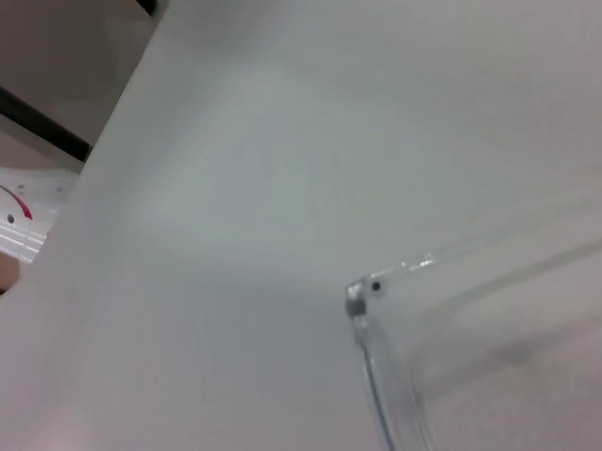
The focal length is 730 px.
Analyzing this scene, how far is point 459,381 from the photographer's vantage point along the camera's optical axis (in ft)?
0.730

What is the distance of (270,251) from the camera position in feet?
0.791

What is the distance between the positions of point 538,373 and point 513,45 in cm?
10.6

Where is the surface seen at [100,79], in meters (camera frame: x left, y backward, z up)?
(0.164, -0.597, 0.119)

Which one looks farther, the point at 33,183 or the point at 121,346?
the point at 33,183

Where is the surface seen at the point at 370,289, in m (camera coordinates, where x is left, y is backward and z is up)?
(-0.022, -0.233, -0.020)

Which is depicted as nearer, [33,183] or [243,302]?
[243,302]

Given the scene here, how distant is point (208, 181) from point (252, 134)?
2.2cm

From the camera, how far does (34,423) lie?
24.2 centimetres

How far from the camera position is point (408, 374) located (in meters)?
0.225

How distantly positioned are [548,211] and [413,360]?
6.3cm

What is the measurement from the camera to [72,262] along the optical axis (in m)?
0.250

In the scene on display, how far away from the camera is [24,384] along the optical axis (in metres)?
0.245

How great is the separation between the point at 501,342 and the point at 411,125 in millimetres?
75

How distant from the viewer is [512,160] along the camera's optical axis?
0.233 meters

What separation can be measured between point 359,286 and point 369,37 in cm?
8.6

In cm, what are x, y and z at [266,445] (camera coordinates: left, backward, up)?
(1.1, -22.9, -6.8)

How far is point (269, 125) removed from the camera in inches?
9.83

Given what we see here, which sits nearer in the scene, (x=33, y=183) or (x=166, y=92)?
(x=166, y=92)

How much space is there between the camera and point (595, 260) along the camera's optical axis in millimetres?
222

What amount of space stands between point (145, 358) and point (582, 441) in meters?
0.136
